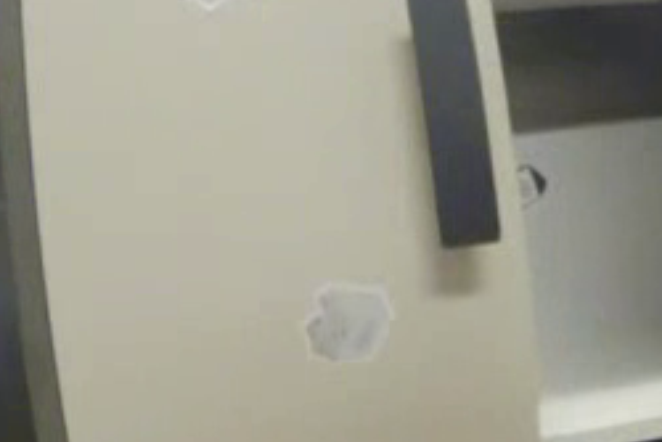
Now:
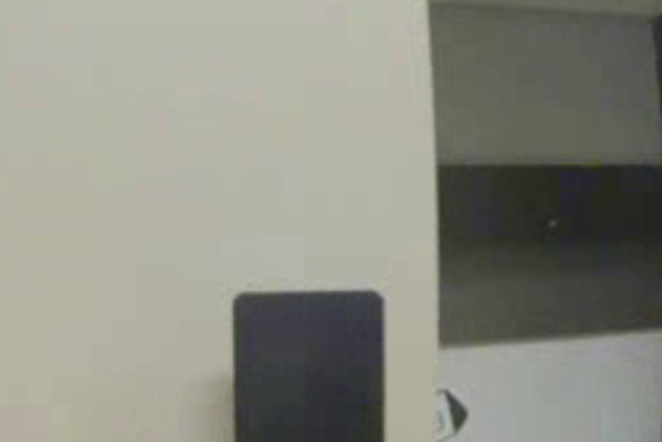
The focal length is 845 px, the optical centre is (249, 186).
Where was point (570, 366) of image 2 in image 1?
[621, 143]
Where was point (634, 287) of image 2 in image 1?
[657, 86]
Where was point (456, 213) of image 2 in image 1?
[524, 42]
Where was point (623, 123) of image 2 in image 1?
out of view
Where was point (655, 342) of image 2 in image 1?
out of view
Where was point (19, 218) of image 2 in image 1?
out of view
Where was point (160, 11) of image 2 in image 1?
out of view
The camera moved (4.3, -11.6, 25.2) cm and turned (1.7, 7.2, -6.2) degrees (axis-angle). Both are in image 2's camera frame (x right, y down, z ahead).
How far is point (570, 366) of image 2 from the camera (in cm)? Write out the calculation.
Same point in image 1: (621, 143)
Lens distortion: too large to triangulate
Estimated depth ≈ 47.7 cm
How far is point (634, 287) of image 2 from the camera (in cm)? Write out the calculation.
Same point in image 1: (657, 86)
Lens distortion: too large to triangulate
Estimated depth ≈ 48.3 cm
